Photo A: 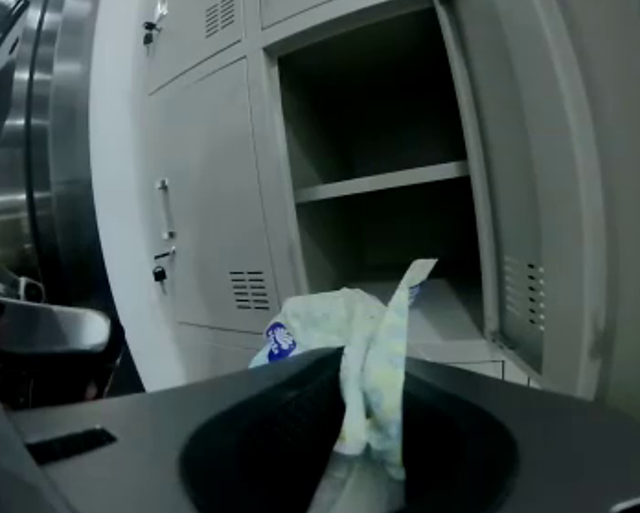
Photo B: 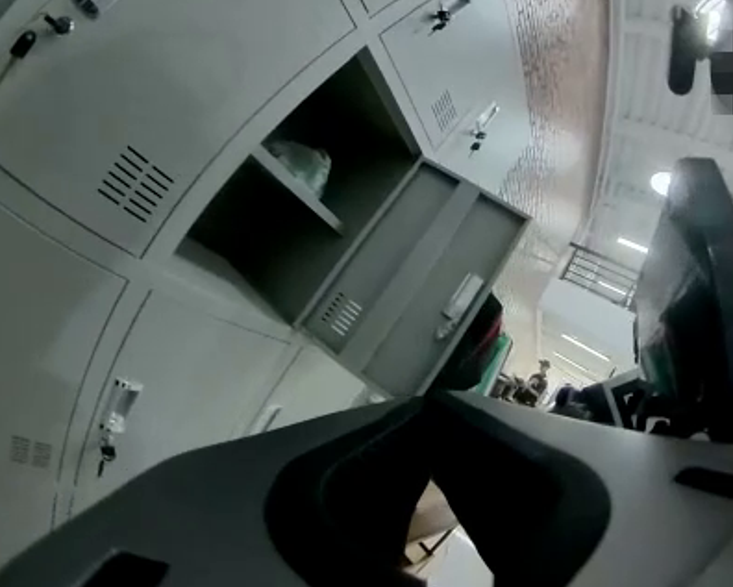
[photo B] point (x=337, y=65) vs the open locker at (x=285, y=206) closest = Point (x=337, y=65).
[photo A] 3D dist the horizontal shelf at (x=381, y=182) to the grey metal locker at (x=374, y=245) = 40.8 cm.
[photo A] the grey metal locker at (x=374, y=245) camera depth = 75.7 cm.
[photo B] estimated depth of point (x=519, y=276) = 279.3 cm.
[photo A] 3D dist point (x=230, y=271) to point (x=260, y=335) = 11.4 cm.
